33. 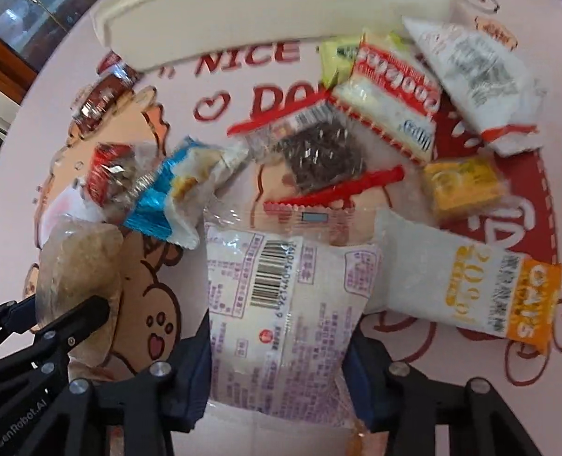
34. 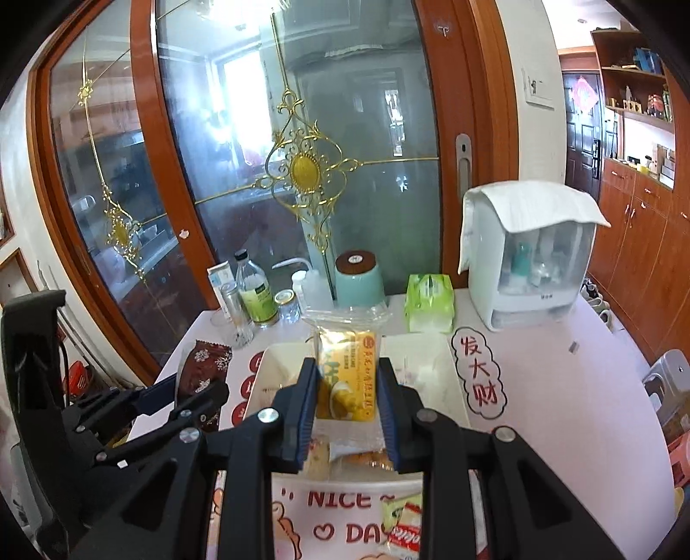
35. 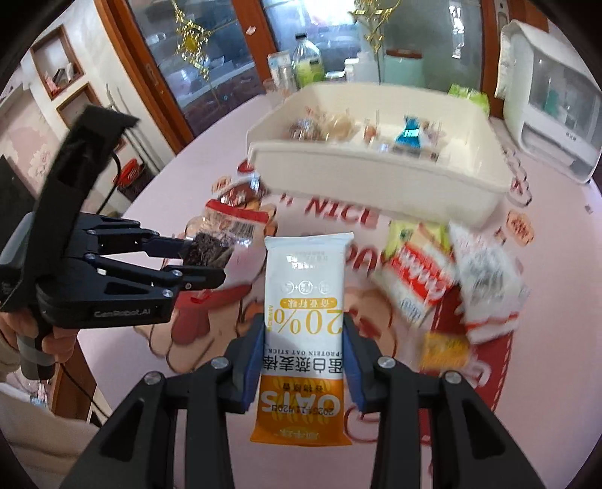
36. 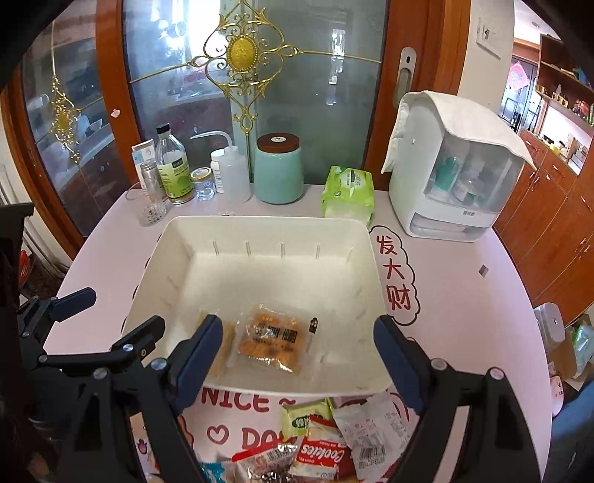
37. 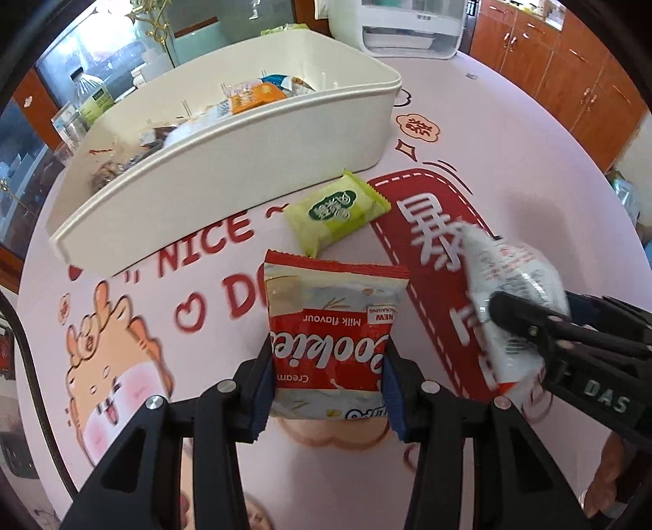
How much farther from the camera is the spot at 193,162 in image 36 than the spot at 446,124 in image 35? 8.7 in.
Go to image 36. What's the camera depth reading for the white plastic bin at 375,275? 10.9 in.
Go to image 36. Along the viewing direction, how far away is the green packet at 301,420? 8.6 in.
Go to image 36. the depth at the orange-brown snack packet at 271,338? 10.2 in.
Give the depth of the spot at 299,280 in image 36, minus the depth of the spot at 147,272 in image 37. 7.3 in.
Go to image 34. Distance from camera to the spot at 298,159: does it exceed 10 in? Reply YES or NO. YES.
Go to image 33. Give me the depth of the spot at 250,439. 5.0 in.
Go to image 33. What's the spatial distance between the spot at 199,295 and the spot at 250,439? 3.5 in.
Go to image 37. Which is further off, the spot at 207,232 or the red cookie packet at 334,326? The spot at 207,232.
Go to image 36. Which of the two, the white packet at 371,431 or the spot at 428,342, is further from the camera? The spot at 428,342.
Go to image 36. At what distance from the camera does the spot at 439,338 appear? 11.8 in.
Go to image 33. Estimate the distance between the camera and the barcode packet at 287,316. 3.7 in.
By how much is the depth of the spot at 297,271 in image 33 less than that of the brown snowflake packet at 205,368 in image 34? 2.6 in.
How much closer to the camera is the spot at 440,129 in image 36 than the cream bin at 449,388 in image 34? 4.6 in.
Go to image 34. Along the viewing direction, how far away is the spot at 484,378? 16.4 in.
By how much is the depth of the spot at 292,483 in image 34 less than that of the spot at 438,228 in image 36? 5.9 in.
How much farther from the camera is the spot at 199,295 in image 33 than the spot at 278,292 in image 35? 1.7 in.
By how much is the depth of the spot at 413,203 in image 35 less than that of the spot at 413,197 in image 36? 6.3 in.
